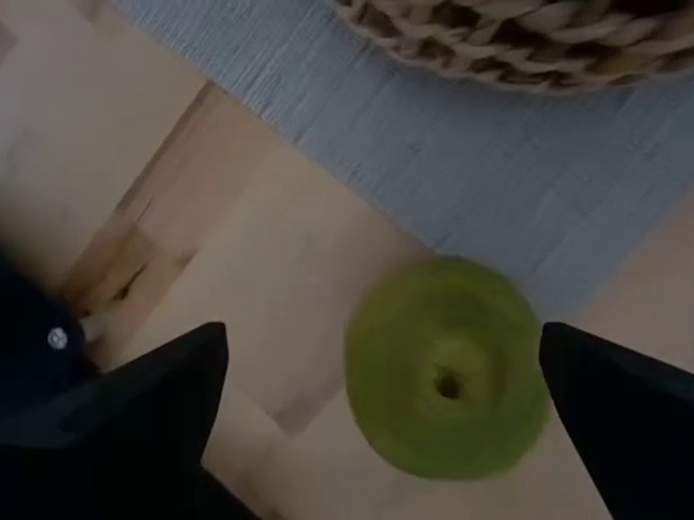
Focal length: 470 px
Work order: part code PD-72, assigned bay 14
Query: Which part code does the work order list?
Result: PD-72
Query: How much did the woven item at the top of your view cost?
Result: Can't tell from the photo
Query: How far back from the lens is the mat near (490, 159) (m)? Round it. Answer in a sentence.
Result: Seen from the camera, the mat near (490, 159) lies at a depth of 0.20 meters.
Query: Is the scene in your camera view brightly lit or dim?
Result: Fairly dim
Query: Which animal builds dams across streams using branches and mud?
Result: The beaver
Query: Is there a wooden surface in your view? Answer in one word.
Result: Yes
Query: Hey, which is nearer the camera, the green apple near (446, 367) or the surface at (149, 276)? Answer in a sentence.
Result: Between the green apple near (446, 367) and the surface at (149, 276), the lens is nearest to the green apple near (446, 367).
